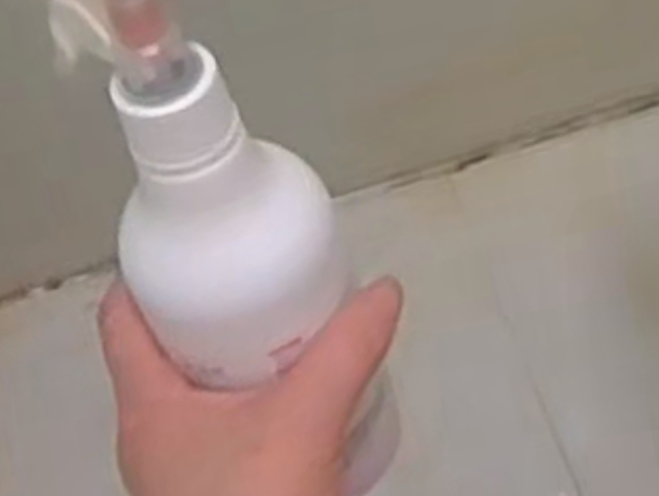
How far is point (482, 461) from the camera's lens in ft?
3.059

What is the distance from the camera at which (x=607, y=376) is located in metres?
0.979

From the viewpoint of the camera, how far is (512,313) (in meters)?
0.998

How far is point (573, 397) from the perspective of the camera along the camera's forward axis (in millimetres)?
970

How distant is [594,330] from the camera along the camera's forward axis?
997mm

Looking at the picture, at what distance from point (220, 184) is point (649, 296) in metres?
0.703

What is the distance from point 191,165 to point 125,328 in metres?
0.080

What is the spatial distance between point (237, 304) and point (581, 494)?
597 mm

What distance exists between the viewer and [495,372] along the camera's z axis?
0.971 metres

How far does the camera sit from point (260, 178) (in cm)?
38.6

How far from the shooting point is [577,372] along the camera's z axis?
0.980 meters

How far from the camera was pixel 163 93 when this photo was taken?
353mm

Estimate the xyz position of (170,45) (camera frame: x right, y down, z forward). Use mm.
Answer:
(-42, -54, 350)

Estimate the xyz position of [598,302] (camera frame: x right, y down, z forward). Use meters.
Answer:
(0.212, 0.044, 1.007)

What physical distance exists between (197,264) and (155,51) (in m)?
0.076

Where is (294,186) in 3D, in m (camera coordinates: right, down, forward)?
(-0.010, -0.019, 0.395)
